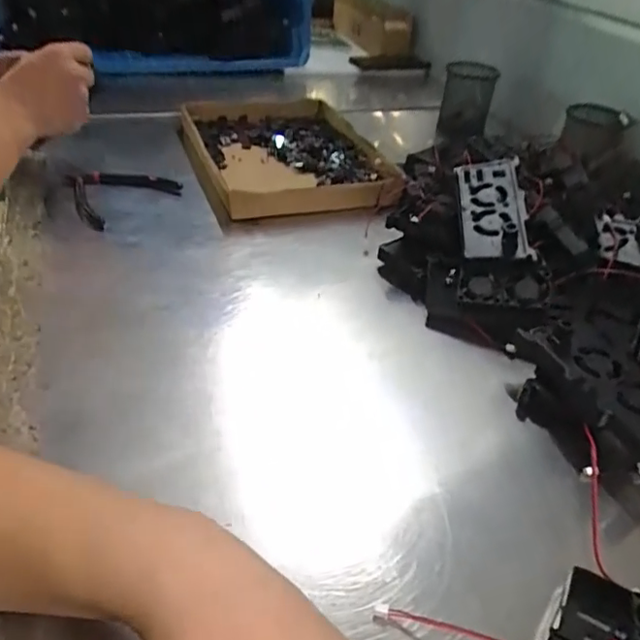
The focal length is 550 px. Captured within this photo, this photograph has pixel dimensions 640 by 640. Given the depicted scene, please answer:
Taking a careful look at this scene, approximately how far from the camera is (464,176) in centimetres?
59.4

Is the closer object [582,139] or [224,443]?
[224,443]

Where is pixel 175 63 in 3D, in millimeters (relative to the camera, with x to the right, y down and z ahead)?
(-304, -539, 1162)

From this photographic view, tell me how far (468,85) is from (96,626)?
2.907 feet

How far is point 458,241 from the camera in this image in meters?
0.553

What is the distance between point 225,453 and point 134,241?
0.965 ft

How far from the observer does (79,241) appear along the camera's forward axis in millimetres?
595

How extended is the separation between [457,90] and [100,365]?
28.54 inches

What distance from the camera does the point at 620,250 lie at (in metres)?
0.580

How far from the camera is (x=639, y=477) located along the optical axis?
0.406 meters

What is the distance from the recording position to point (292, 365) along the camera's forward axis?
479mm

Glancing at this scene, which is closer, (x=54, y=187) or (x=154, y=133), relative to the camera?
(x=54, y=187)

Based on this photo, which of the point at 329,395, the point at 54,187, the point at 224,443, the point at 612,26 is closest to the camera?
the point at 224,443

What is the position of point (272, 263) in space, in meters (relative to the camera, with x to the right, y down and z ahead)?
(-0.050, -0.059, 0.576)

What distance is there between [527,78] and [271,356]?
2.344 ft

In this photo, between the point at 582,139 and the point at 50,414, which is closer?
the point at 50,414

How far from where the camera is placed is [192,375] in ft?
1.442

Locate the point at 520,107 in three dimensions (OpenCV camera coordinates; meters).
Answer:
(0.333, -0.354, 0.922)

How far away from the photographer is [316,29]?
1.198 meters

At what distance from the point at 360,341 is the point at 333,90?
0.788 metres

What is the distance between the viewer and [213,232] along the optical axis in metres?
0.628

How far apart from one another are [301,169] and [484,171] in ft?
0.886

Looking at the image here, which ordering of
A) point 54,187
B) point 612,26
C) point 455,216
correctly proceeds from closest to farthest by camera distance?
point 455,216, point 54,187, point 612,26
